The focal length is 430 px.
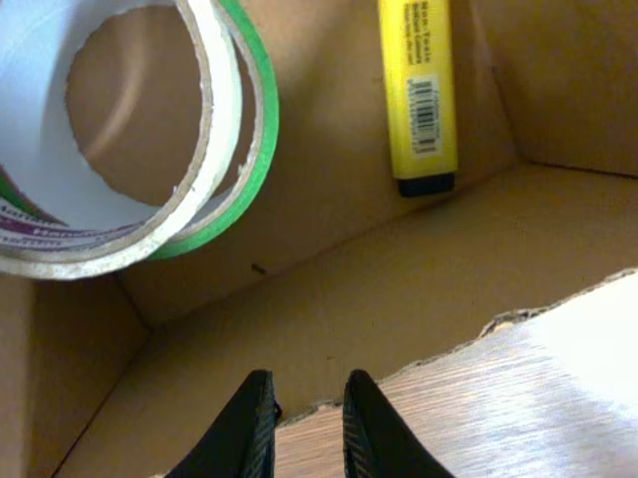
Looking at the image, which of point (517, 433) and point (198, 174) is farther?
point (517, 433)

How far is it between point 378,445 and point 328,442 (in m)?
0.169

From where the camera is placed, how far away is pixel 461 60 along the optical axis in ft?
0.568

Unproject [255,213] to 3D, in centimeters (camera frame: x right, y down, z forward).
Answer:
(-2.7, -1.1, 18.2)

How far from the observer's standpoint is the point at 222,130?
0.098m

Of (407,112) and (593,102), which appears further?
(407,112)

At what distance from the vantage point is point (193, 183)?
100 mm

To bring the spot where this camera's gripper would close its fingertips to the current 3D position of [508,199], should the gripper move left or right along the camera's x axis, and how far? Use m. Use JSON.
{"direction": "right", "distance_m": 0.071}

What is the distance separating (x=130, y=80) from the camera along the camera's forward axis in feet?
0.546

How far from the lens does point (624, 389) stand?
0.219m

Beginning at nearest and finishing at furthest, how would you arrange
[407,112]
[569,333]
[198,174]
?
[198,174] → [407,112] → [569,333]

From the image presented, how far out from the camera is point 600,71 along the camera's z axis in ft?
0.424

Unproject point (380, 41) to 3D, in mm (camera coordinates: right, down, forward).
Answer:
(24, -77, 168)

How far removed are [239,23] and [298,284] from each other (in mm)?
94

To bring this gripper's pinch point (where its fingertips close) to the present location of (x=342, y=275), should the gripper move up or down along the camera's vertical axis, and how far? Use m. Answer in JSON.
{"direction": "up", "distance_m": 0.021}

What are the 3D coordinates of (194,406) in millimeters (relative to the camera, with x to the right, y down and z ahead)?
(-36, 49, 124)

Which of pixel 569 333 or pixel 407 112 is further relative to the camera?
pixel 569 333

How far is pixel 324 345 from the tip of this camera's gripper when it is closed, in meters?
0.027

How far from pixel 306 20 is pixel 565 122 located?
0.335ft

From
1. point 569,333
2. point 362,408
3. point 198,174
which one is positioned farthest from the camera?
point 569,333

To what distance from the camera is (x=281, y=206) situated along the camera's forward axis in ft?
0.597

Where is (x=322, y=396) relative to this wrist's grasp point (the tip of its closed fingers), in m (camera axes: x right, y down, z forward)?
(0.002, 0.004, 0.009)

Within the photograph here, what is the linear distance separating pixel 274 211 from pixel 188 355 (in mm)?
66

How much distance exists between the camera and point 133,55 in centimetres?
16.4

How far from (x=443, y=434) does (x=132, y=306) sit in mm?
163

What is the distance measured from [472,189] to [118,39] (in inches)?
5.98

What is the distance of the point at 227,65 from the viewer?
3.76 inches
